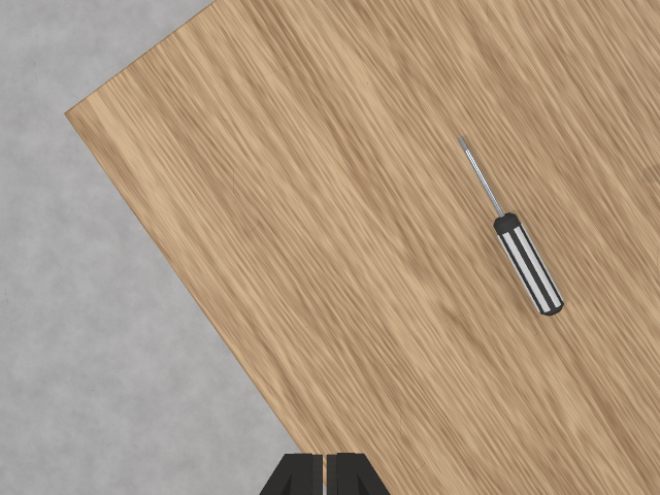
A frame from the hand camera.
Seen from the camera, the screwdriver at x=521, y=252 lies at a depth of 37.8 centimetres.
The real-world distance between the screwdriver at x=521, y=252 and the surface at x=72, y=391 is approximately 127.5 centimetres.
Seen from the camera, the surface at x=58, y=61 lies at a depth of 128.2 centimetres.
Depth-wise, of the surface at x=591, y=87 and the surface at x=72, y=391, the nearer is the surface at x=591, y=87.
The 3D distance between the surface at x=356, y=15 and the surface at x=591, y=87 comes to 16.8 centimetres.
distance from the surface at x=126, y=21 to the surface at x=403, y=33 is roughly 108.0 centimetres
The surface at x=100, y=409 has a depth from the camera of 135.1 centimetres.
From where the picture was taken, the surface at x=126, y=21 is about 126.5 centimetres away.
